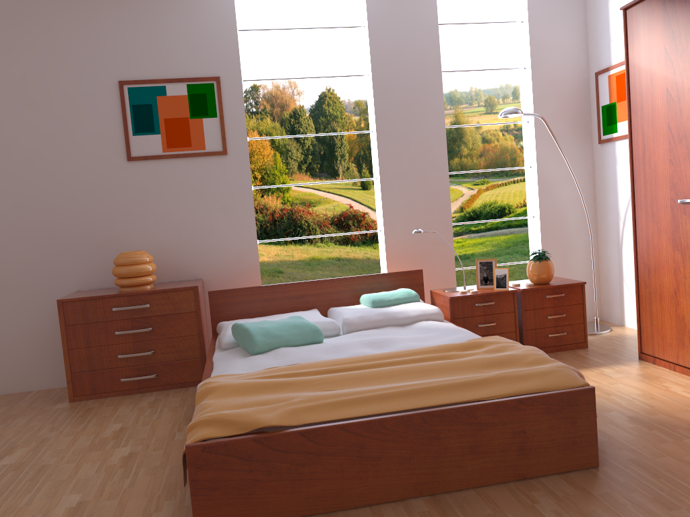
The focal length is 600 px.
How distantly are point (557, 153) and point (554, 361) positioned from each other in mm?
2486

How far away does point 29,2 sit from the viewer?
3.75 metres

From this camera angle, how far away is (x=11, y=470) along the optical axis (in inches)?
102

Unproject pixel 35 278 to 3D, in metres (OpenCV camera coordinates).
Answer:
(-2.00, 0.13, 3.86)

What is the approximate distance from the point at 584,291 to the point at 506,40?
338 cm

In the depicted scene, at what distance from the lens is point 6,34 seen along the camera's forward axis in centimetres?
374

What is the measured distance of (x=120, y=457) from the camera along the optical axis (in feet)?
8.63

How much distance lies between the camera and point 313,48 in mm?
6138

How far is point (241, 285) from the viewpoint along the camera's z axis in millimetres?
4091

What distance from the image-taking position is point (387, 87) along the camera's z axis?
418 cm

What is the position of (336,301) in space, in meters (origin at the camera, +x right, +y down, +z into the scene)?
(-0.06, 0.29, 3.96)

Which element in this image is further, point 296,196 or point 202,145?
point 296,196

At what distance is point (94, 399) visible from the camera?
141 inches

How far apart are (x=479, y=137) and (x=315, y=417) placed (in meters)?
4.82

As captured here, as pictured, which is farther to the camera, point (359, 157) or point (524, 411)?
point (359, 157)

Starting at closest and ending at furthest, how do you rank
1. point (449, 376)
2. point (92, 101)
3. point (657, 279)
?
point (449, 376)
point (657, 279)
point (92, 101)

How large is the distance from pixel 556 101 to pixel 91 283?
138 inches

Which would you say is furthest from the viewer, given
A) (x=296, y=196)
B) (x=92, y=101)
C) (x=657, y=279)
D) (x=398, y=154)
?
(x=296, y=196)

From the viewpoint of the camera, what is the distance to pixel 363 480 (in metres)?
2.00

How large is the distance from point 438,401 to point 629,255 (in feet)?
8.97

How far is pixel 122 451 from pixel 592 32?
412 cm

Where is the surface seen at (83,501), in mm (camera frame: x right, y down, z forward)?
(-972, 907, 2225)

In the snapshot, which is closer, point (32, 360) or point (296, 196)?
point (32, 360)
